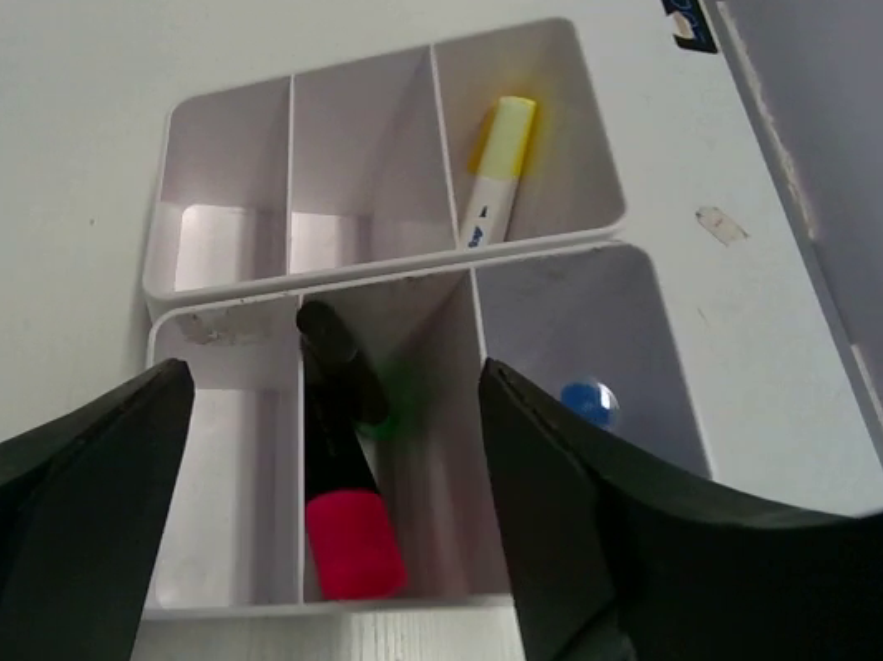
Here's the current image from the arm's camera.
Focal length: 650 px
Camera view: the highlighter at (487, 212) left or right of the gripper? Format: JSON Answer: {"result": "right"}
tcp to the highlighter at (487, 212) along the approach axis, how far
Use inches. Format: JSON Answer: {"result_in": 4.4}
